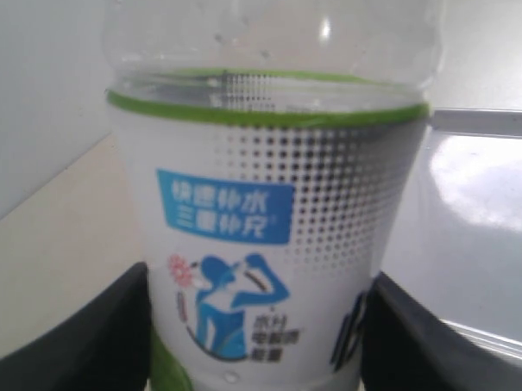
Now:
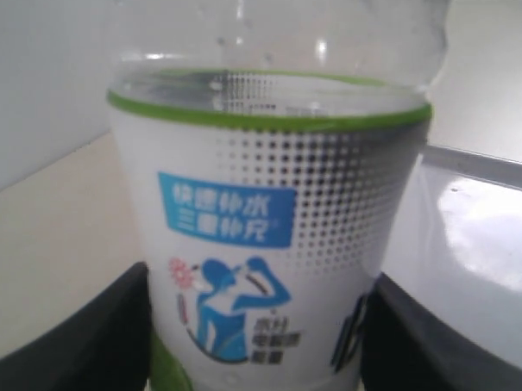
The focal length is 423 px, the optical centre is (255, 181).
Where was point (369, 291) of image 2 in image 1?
on the gripper
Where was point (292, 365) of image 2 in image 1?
moved
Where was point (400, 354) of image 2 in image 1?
on the gripper
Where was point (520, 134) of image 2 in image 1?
[514, 81]
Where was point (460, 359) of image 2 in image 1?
on the gripper
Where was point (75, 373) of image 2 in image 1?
on the gripper
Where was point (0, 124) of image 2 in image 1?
out of view
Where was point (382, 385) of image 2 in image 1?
on the gripper
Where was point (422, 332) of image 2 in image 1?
on the gripper
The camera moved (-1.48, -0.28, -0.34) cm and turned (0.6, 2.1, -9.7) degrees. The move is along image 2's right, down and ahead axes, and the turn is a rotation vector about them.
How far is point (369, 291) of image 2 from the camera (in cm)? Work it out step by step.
Match in image 1: it moves with the camera, so can't triangulate
Depth by eye ≈ 10.5 cm
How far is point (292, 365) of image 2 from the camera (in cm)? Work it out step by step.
Match in image 1: it moved, so can't triangulate
Depth by eye ≈ 8.4 cm
